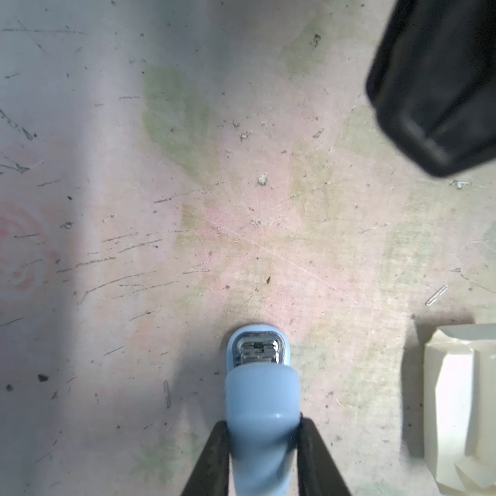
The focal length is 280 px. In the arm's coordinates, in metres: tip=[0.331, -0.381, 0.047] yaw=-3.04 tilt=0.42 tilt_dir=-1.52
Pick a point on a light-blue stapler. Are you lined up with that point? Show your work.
Light-blue stapler: at (259, 377)
Where the gripper would land: (259, 432)
Gap right in the image ~ 0.000 m
Gap up in the image ~ 0.017 m
Image right, in the arm's axes = (cos(yaw), sin(yaw)) = (cos(-3.04), sin(-3.04)) = (-0.995, -0.101)
Image up, in the arm's axes = (-sin(yaw), cos(yaw)) = (0.101, -0.995)
Move = gap right * image right + gap up * image up = 0.000 * (-0.995, -0.101) + 0.017 * (0.101, -0.995) = (0.002, -0.017) m
Goal = tip + move = (0.331, -0.381) + (0.002, -0.017) = (0.333, -0.398) m
Length of the move = sqrt(0.002**2 + (-0.017)**2) = 0.017 m
Lined up (within 0.02 m)? 0.017 < 0.02, so yes
